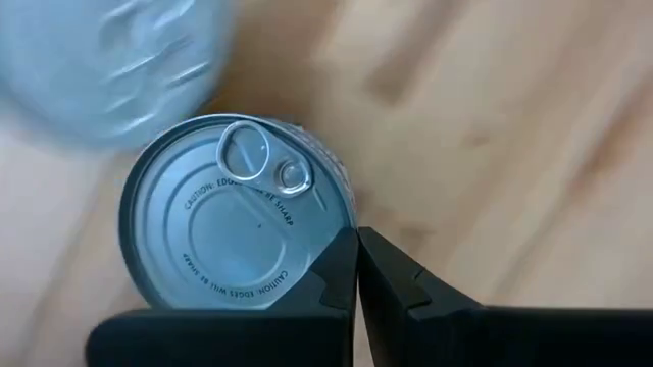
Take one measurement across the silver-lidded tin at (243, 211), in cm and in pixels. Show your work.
Physical size ~ 7.8 cm
Opposite edges: (119, 211), (354, 211)
Size in pixels = 354 - 119 = 235 px
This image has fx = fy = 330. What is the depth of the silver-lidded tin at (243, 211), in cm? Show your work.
Distance from the camera = focal length * physical size / size in pixels = 330 * 7.8 / 235 = 11.0 cm
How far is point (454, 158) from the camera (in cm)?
15.1
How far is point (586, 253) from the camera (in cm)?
16.4
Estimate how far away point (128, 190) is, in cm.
10.8
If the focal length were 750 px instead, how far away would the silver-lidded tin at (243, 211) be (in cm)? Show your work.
Distance from the camera = focal length * physical size / size in pixels = 750 * 7.8 / 235 = 24.9 cm
